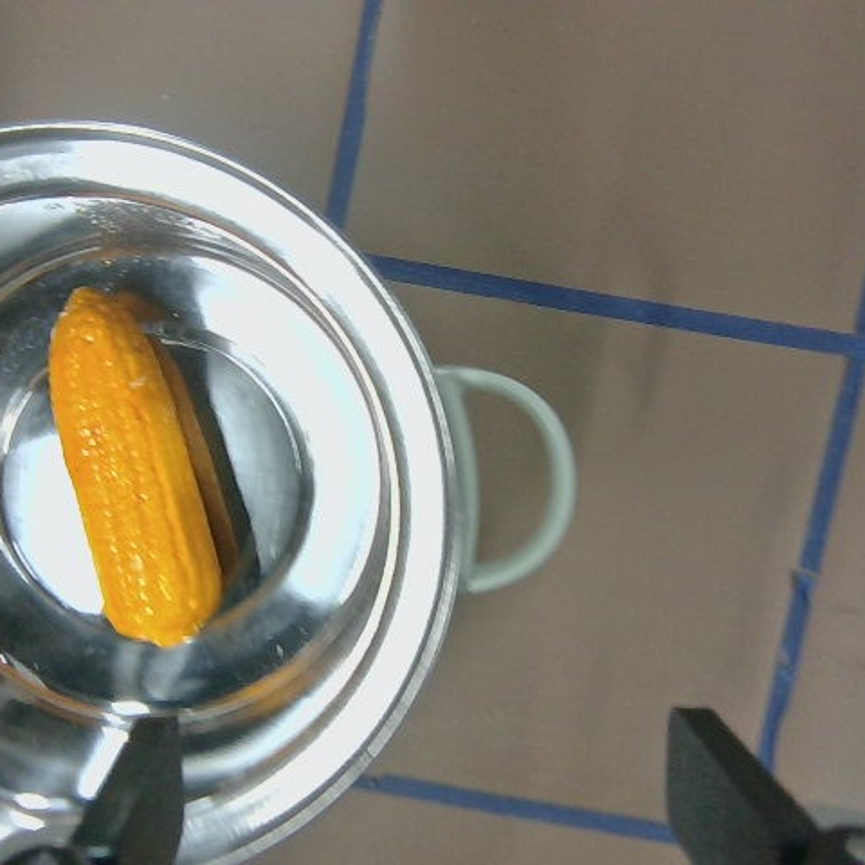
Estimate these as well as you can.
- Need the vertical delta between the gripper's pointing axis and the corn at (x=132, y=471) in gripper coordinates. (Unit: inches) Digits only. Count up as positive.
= 1.2
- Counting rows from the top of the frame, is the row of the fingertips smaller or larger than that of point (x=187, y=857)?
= smaller
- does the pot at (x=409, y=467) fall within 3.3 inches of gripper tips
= no
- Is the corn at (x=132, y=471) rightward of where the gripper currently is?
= no
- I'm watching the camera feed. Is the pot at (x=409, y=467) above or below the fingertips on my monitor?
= above
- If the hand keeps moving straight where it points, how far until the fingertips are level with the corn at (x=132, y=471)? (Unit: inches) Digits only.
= 5.7
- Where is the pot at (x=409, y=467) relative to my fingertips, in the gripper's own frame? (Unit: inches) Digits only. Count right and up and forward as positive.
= [0.1, 1.5, 3.9]
